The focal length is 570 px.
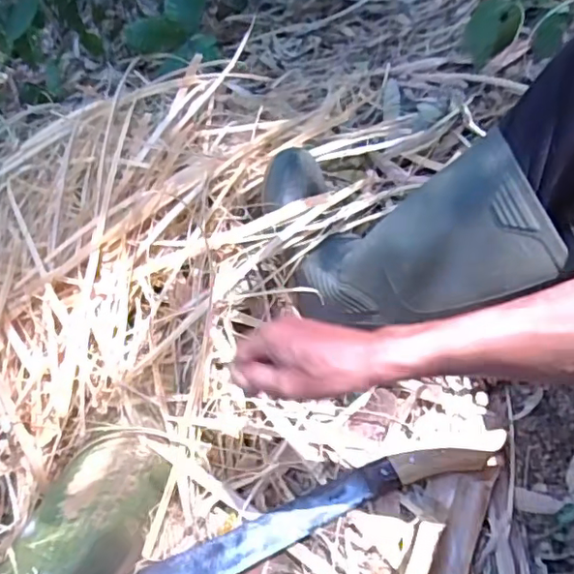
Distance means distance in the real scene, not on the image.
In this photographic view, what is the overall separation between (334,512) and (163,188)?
0.443 meters

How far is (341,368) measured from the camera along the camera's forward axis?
0.428 m

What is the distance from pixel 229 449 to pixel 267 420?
55 mm

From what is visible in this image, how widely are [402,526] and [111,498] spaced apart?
0.305 meters

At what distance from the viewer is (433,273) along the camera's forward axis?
1.969ft

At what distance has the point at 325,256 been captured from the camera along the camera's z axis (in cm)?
67.8

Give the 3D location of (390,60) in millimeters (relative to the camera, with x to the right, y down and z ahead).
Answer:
(195, -437, 1107)

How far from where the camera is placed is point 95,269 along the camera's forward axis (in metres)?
0.681

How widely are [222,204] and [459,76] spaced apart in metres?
0.514

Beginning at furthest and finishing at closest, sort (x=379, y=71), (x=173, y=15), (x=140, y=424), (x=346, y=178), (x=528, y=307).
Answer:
(x=173, y=15), (x=379, y=71), (x=346, y=178), (x=140, y=424), (x=528, y=307)

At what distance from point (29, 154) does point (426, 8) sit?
0.974 meters

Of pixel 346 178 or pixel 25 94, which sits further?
pixel 25 94

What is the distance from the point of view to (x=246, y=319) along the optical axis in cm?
68.8

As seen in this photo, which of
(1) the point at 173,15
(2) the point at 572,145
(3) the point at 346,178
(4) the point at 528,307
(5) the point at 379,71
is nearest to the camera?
(4) the point at 528,307

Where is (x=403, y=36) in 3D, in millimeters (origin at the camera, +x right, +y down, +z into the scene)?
(238, -525, 1202)

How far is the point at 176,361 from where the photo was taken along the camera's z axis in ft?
2.156

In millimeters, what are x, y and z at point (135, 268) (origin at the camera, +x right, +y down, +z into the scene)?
(-190, -23, 687)

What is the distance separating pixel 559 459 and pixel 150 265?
493 millimetres

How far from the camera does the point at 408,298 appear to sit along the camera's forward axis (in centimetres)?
61.9

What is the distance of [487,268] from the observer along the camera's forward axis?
569 millimetres

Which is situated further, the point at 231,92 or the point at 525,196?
the point at 231,92

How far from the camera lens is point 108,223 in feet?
2.316

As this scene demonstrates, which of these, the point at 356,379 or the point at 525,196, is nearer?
the point at 356,379
